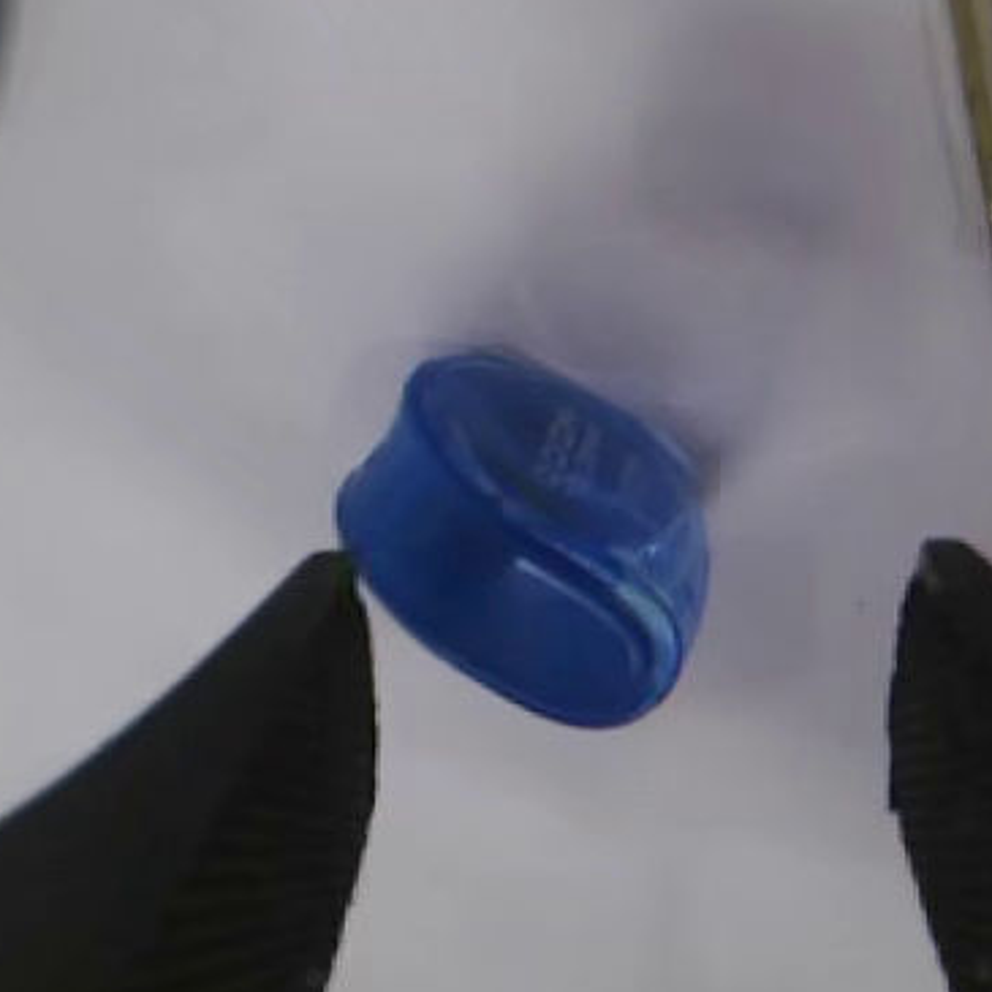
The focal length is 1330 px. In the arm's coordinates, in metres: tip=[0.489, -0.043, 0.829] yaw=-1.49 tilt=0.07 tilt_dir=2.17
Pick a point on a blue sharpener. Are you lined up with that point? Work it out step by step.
Blue sharpener: at (531, 569)
Spot straight below the gripper: (632, 507)
Error right in the image ≈ -0.009 m
Error up in the image ≈ -0.003 m
Image right, in the arm's axes = (cos(yaw), sin(yaw)) = (cos(-1.49), sin(-1.49)) = (0.081, -0.997)
Image up, in the arm's axes = (-sin(yaw), cos(yaw)) = (0.997, 0.081)
Move = error right × image right + error up × image up = -0.009 × (0.081, -0.997) + (-0.003) × (0.997, 0.081) = (-0.004, 0.009) m
New position = tip + move = (0.489, -0.043) + (-0.004, 0.009) = (0.485, -0.034) m
Distance to move = √((-0.004)² + 0.009²) = 0.010 m
Lined up (within 0.02 m)? 0.010 < 0.02, so yes
